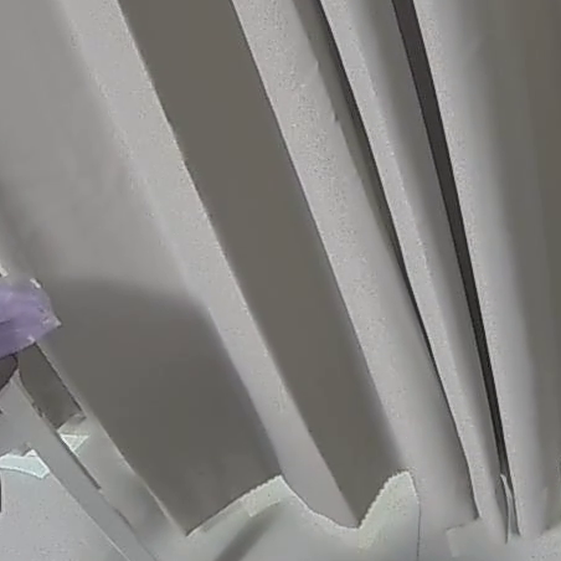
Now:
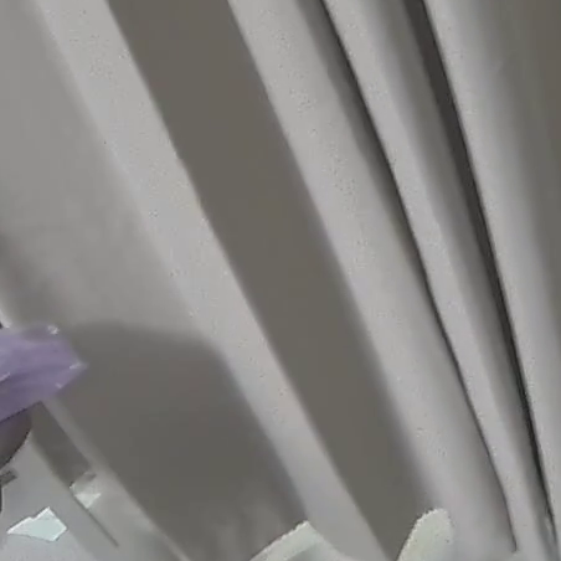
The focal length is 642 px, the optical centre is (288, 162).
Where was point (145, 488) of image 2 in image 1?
[127, 435]
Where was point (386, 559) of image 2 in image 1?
[353, 517]
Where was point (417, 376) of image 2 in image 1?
[387, 343]
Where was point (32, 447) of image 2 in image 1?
[18, 386]
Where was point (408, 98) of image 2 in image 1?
[386, 75]
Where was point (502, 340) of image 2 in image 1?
[469, 315]
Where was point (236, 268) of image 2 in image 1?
[218, 227]
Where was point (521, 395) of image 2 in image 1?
[488, 369]
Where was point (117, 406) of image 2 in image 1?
[102, 352]
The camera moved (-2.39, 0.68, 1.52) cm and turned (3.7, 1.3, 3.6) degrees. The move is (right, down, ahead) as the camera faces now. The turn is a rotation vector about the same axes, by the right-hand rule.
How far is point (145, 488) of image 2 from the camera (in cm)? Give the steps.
Same point in image 1: (127, 435)
Lens distortion: too large to triangulate
Depth ≈ 64.1 cm
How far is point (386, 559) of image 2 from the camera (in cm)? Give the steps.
Same point in image 1: (353, 517)
Lens distortion: too large to triangulate
Depth ≈ 64.2 cm
